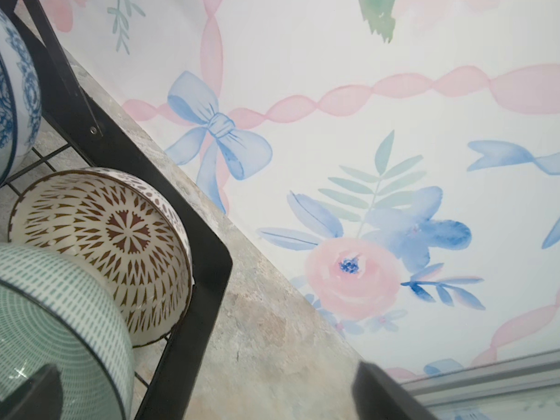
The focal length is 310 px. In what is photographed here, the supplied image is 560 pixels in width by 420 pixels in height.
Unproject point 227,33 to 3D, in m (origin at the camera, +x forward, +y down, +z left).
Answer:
(0.315, -0.172, 0.056)

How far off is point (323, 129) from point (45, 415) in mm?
343

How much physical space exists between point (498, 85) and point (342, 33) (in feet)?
0.495

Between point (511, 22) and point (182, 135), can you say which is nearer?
point (511, 22)

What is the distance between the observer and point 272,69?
1.094ft

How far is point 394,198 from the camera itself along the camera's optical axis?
40.6cm

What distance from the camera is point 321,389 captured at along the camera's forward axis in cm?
41.2

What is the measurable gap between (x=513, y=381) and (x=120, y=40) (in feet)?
2.141

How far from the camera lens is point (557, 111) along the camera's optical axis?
13.85 inches

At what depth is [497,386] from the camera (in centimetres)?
51.2

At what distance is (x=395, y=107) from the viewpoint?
1.157 ft

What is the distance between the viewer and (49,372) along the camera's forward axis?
0.227 ft

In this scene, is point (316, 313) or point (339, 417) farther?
point (316, 313)

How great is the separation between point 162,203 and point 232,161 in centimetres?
23.5

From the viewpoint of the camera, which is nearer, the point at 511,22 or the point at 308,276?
the point at 511,22

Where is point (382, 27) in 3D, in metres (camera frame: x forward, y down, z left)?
(0.315, -0.160, -0.091)

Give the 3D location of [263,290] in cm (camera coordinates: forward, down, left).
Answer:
(40.7, 9.8, 2.5)

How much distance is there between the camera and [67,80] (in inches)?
7.87

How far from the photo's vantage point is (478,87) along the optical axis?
34.2cm

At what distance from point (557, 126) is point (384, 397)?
0.370 meters

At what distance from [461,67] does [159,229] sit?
0.311 meters

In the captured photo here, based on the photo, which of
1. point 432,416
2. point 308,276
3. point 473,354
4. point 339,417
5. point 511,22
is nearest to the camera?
point 432,416

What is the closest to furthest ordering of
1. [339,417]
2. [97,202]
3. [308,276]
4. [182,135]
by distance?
[97,202], [182,135], [339,417], [308,276]
